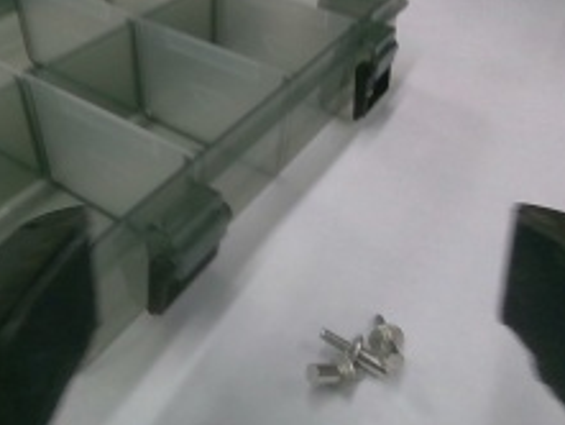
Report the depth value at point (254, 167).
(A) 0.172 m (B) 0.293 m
(A)
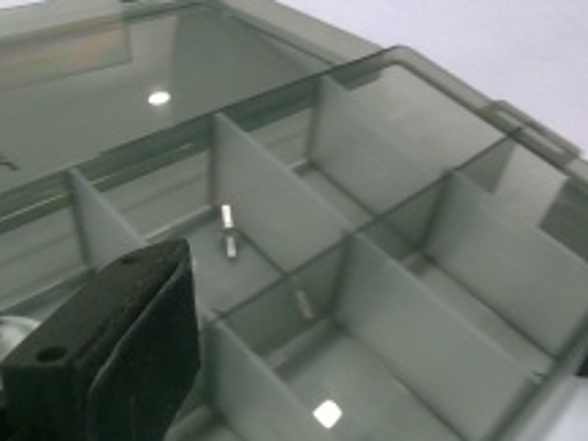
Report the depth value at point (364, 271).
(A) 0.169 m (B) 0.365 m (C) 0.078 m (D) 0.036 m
(A)
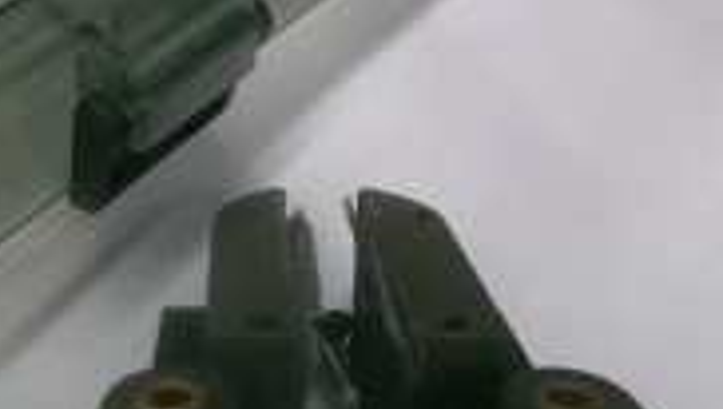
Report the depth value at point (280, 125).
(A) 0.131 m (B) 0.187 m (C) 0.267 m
(A)
